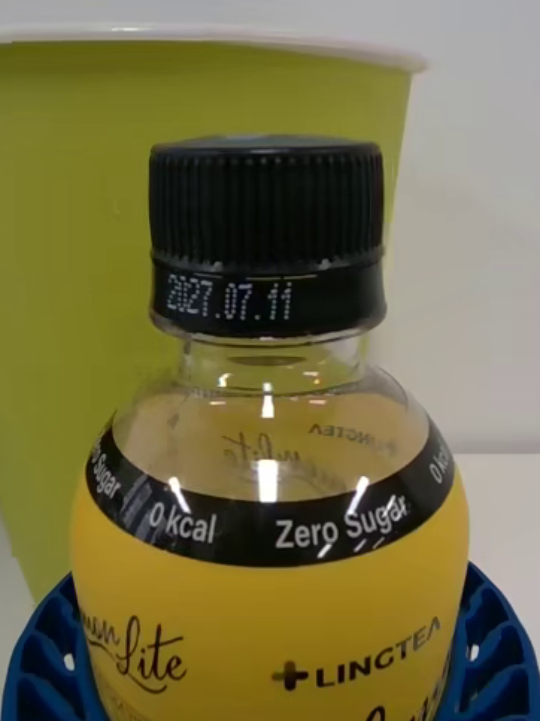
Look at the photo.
Question: Where along the depth axis is the spot at x=319, y=100, counting from the camera, in cm?
Answer: I'd estimate 15.5 cm.

Question: From where this photo was taken, how far away is the light green bin at x=67, y=260, in cm? Write NOT_FOUND for anything that's not in the picture.
Answer: The depth is 16.1 cm.

Question: From the camera, how far is the spot at x=503, y=345, in cm?
Answer: Close to 37.3 cm.

Question: Find the yellow bottle and give the pixel. Write NOT_FOUND for anything that's not in the picture.
Answer: x=267, y=605

